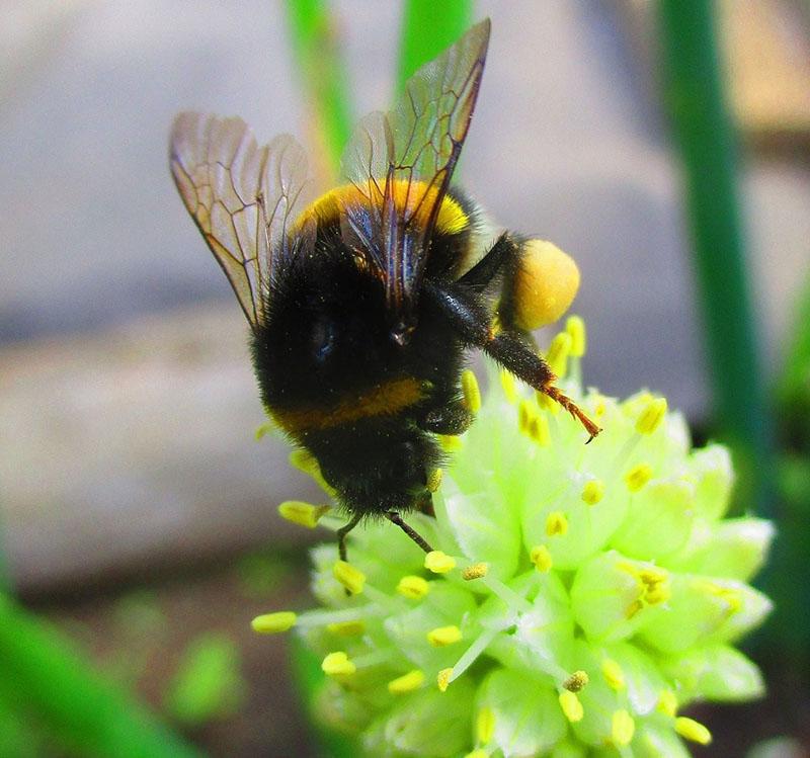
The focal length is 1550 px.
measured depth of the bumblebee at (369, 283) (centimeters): 7.0
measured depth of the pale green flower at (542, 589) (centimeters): 7.5
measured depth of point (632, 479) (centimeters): 7.6
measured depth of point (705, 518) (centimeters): 7.8
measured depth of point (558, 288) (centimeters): 7.7
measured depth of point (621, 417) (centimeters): 7.8
